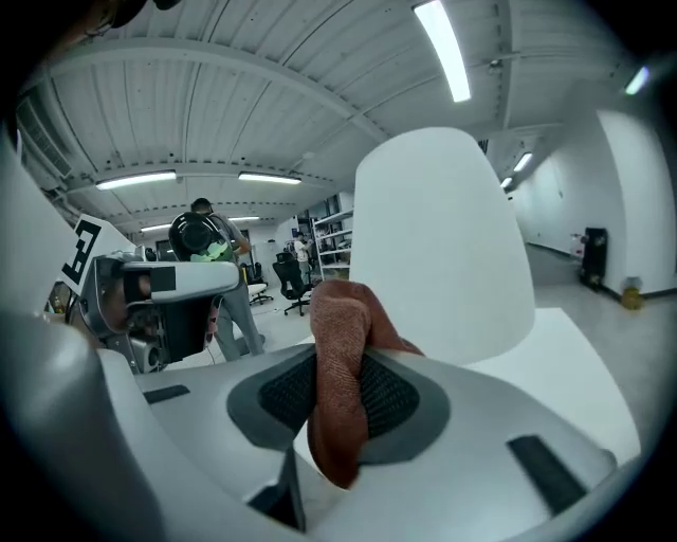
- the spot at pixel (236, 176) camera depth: 2355 mm
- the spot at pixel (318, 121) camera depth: 1779 mm
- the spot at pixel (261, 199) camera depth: 4058 mm
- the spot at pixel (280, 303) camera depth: 3622 mm
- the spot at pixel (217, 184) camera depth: 2661 mm
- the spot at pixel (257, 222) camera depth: 5031 mm
